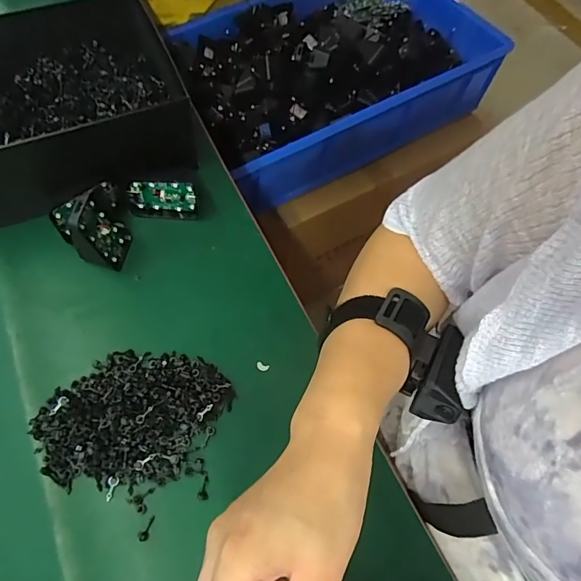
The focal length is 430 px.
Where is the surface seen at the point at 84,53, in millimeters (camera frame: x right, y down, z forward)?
(-224, -255, 465)

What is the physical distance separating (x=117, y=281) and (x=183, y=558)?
0.236 meters

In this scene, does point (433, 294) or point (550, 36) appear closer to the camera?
point (433, 294)

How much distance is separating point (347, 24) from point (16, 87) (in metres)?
0.643

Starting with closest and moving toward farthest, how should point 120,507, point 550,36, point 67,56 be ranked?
point 120,507 < point 67,56 < point 550,36

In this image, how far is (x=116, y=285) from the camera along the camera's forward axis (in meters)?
0.387

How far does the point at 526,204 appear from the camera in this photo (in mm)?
222

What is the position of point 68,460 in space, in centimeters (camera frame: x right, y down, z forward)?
(-16.8, 12.9, 30.7)

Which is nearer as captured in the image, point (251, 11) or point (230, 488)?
point (230, 488)

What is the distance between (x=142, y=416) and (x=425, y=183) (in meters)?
0.274

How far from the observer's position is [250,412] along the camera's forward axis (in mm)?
348

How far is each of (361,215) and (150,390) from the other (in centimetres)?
72.8

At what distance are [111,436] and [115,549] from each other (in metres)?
0.078

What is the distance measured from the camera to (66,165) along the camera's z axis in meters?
0.403

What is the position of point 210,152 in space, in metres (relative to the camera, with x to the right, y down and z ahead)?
(-0.086, -0.144, 0.457)

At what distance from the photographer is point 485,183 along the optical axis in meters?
0.244

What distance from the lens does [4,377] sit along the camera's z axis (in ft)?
1.203

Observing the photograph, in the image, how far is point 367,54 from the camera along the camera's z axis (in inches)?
31.88

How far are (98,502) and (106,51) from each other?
449 millimetres

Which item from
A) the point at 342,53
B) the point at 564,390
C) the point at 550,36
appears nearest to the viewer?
the point at 564,390

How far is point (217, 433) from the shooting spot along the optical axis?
336 millimetres

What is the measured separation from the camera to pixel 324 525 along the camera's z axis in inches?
7.73

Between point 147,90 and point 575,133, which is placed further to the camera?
point 147,90
